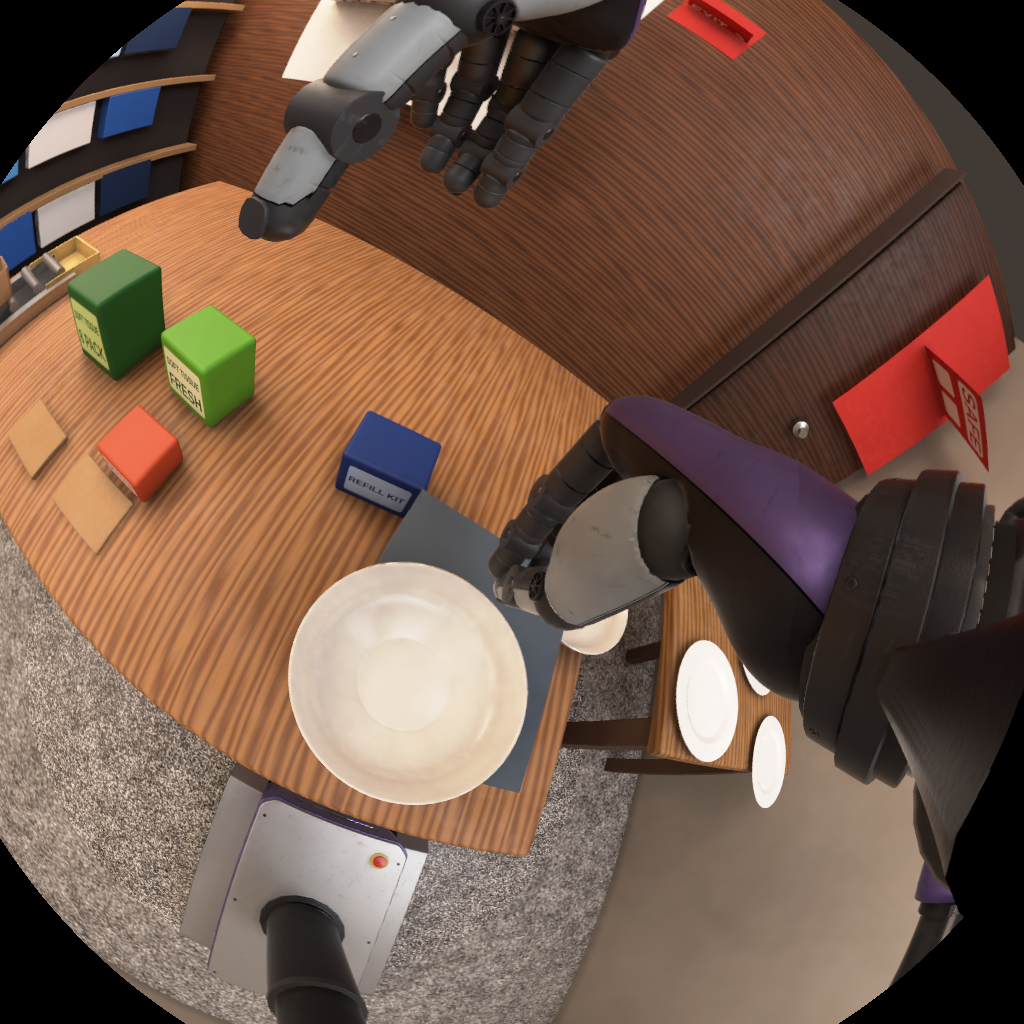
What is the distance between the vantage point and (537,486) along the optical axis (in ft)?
0.86

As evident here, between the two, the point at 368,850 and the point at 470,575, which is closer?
the point at 470,575

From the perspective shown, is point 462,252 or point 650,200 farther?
point 462,252

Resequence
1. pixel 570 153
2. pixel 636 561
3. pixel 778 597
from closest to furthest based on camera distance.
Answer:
pixel 778 597
pixel 636 561
pixel 570 153

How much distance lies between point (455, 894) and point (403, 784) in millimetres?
1175

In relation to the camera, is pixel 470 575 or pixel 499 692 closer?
pixel 499 692

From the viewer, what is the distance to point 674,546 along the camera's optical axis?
0.12 m

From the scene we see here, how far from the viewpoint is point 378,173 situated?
2.850 ft

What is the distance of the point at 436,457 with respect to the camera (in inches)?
19.49

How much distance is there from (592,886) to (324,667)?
1652 mm

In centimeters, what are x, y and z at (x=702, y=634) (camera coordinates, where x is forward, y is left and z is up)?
(69.2, -41.4, -26.7)

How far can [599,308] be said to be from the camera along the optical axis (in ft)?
3.69

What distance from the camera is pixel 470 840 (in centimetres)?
34.3

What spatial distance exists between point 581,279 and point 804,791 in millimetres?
1897

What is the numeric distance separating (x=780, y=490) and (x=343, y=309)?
84.1 cm

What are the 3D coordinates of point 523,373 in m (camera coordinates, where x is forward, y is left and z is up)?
(0.875, -0.029, 0.348)

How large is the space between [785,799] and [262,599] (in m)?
1.53

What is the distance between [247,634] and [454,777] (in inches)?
11.46

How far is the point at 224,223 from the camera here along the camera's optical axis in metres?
0.57

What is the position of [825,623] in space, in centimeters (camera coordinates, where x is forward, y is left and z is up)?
(6.0, -7.3, -2.6)

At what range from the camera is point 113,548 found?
0.26 metres

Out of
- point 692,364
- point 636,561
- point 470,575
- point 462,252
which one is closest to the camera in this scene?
point 636,561

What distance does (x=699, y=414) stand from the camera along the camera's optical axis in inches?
46.12
